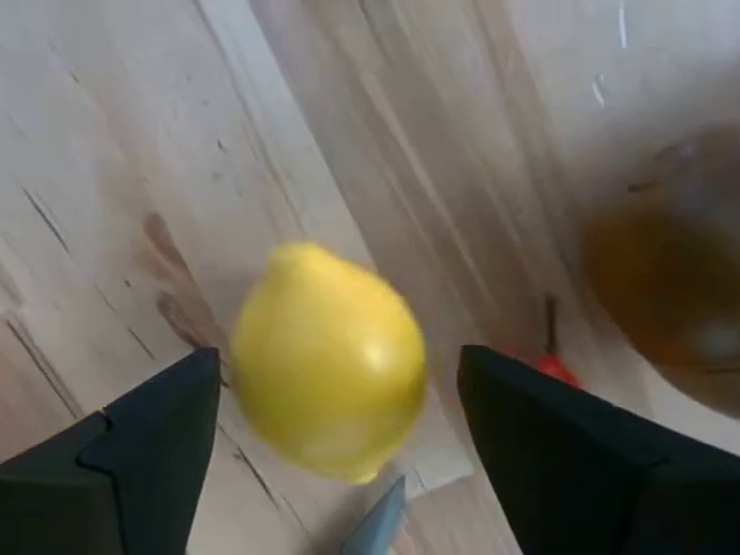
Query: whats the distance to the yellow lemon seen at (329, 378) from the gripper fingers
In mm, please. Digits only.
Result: 11
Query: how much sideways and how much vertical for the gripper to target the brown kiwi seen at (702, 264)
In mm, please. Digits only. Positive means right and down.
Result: (+65, -25)
